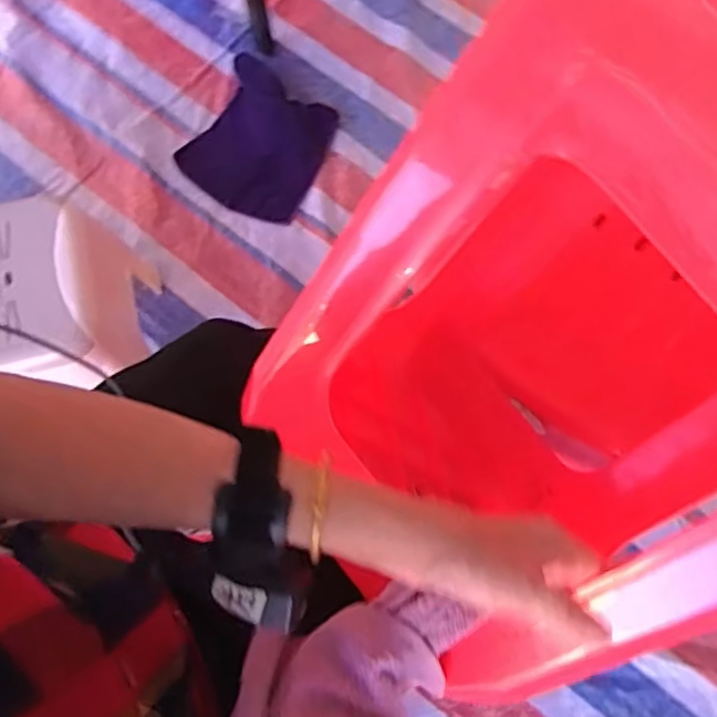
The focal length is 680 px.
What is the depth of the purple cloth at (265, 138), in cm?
121.9
